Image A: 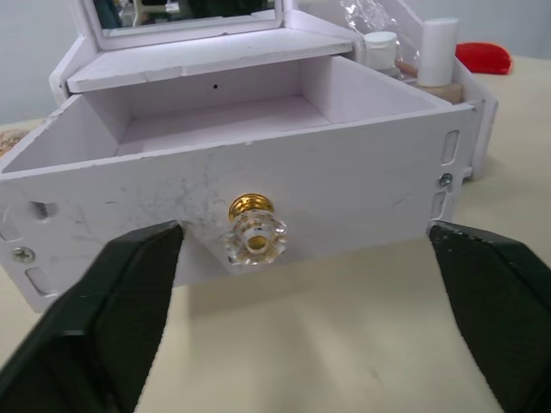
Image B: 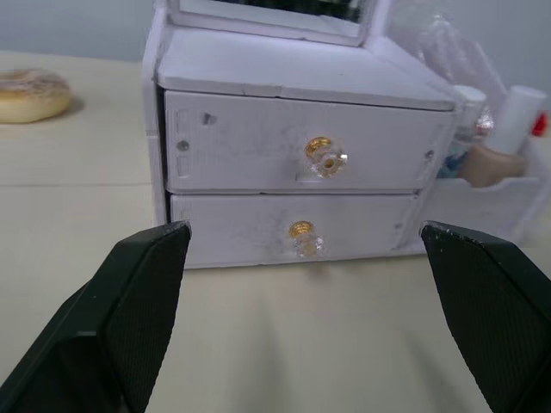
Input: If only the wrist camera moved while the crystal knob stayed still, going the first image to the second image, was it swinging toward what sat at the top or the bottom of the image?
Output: the bottom
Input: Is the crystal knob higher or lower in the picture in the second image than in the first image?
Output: higher
